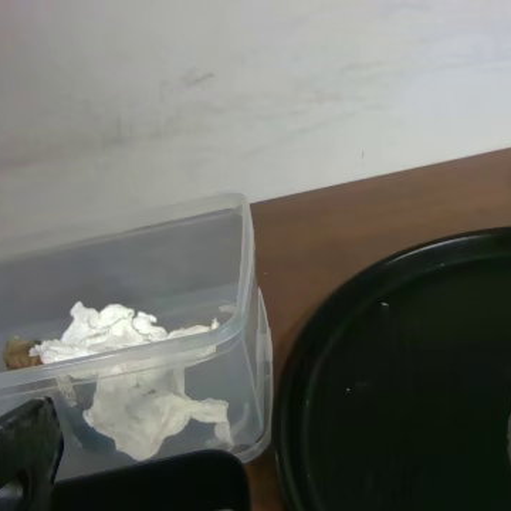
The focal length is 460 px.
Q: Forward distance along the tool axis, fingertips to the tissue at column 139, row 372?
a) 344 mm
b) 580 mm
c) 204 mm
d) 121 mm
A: d) 121 mm
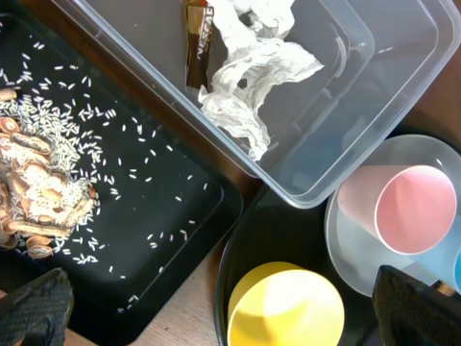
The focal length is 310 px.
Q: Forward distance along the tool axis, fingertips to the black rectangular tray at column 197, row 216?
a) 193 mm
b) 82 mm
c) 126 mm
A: a) 193 mm
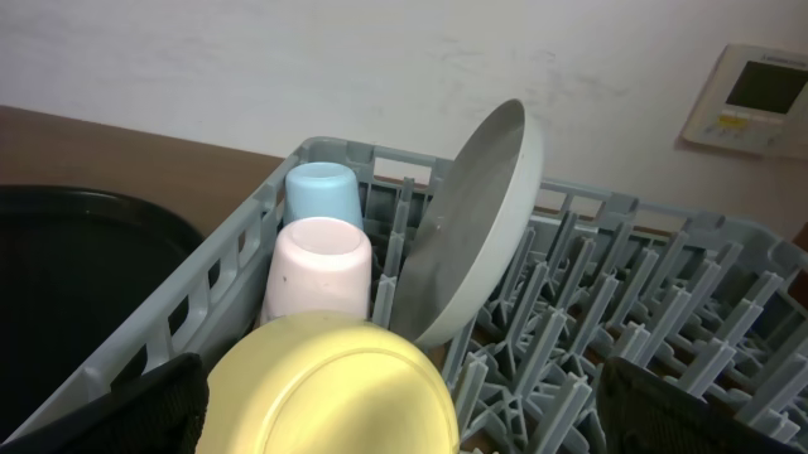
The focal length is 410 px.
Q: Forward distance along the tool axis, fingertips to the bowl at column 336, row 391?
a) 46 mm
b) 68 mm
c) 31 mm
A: a) 46 mm
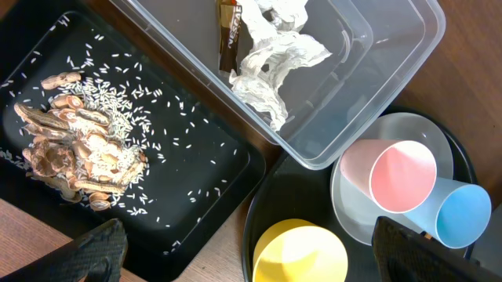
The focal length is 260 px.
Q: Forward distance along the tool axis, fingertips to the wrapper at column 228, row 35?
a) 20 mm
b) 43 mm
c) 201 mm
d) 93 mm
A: c) 201 mm
